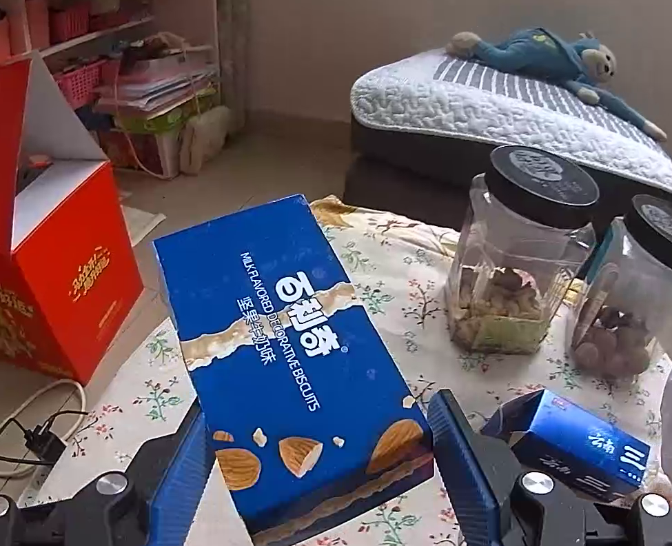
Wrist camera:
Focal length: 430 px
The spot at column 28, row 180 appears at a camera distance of 56cm.
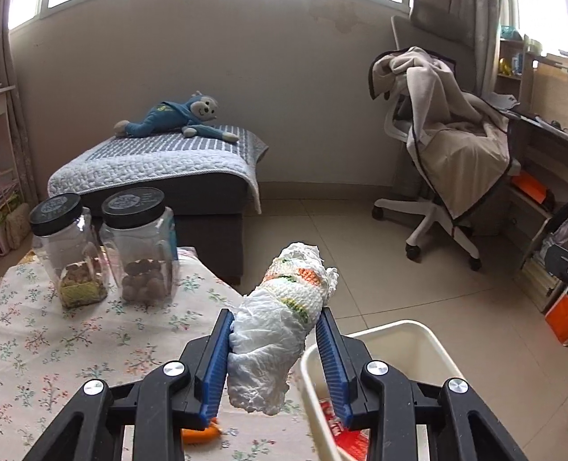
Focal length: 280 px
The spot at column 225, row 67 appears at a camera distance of 99cm.
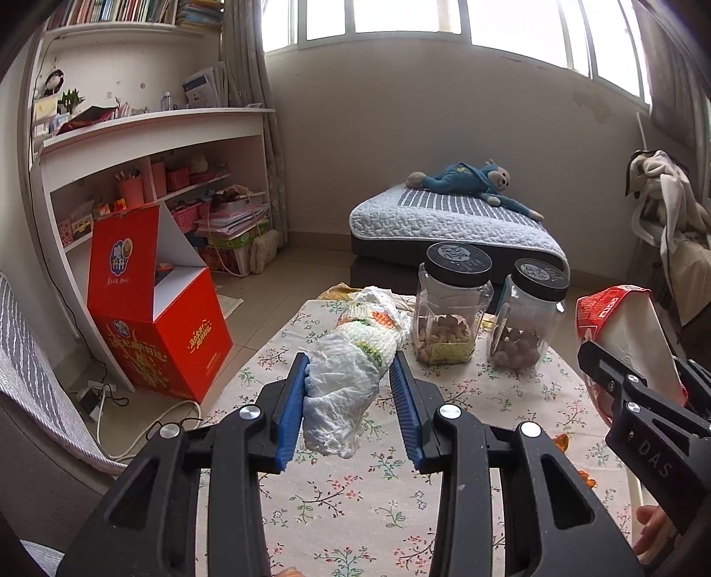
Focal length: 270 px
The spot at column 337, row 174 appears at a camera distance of 120cm.
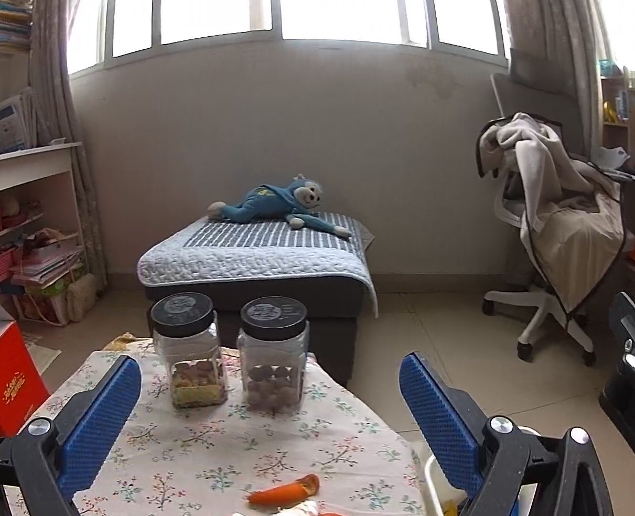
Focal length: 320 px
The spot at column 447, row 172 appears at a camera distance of 126cm.
